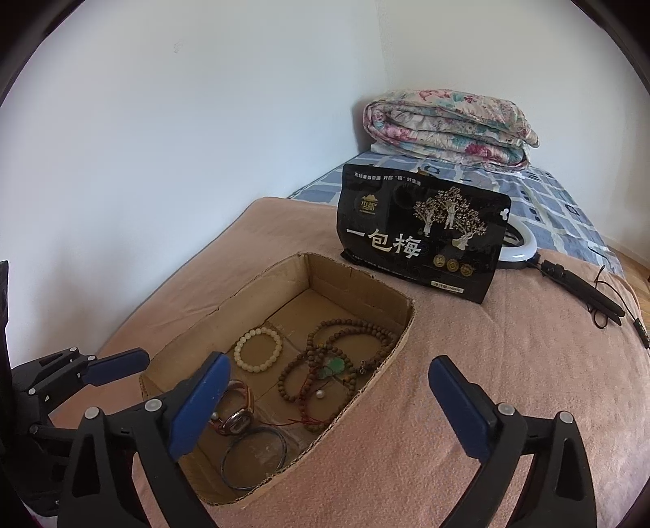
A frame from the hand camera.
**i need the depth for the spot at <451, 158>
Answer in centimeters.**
83.8 cm

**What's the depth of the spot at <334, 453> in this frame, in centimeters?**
18.6 cm

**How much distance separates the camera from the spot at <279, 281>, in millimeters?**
311 mm

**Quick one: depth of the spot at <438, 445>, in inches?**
6.9 in

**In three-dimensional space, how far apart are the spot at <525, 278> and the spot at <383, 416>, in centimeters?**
32.5 cm

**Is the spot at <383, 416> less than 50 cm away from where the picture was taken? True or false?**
true

